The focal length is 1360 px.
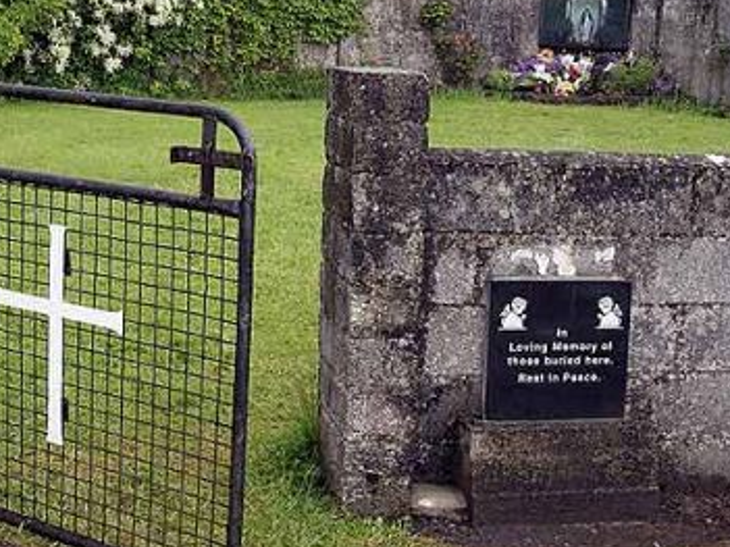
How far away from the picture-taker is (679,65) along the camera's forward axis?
20285mm

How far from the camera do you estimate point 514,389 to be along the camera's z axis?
4.60 m

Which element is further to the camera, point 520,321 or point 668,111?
point 668,111

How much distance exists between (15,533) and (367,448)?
1.15 meters

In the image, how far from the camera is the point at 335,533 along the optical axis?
14.4ft

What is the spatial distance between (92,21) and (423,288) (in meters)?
14.2

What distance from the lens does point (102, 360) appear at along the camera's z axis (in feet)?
18.8

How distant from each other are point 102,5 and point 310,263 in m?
10.8

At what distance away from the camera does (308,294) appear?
23.7 ft

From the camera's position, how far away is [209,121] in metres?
3.81

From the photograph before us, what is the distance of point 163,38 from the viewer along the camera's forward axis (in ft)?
60.7

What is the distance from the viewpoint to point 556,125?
1658cm

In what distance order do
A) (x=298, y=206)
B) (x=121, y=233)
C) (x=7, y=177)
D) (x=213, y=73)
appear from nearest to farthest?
(x=7, y=177)
(x=121, y=233)
(x=298, y=206)
(x=213, y=73)

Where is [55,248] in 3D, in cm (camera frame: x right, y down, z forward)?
(-94, -8, 412)

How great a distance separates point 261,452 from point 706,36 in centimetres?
1621

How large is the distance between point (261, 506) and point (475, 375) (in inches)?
33.1

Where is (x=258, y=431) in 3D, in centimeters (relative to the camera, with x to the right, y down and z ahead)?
(-41, 60, 523)

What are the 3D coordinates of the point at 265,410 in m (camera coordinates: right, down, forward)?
(-0.40, 0.55, 5.45)

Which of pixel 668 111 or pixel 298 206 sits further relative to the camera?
pixel 668 111

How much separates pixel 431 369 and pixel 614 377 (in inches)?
24.7

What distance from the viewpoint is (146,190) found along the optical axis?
3.98 meters

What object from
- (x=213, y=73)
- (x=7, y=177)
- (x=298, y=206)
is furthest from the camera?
(x=213, y=73)
